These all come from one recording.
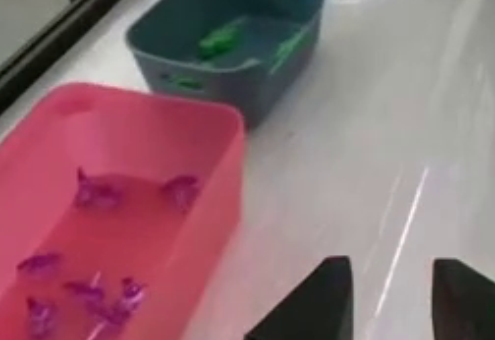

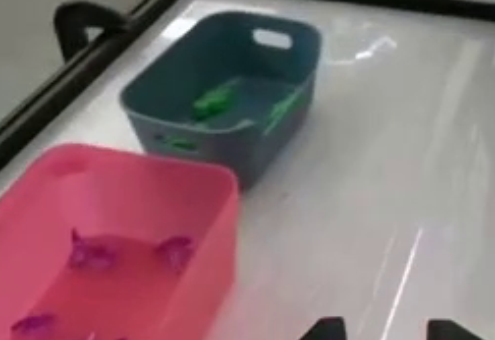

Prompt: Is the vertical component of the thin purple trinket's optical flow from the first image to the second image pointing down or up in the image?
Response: down

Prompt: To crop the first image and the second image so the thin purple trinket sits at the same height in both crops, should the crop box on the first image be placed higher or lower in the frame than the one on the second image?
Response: higher

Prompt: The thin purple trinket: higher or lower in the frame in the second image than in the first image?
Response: lower

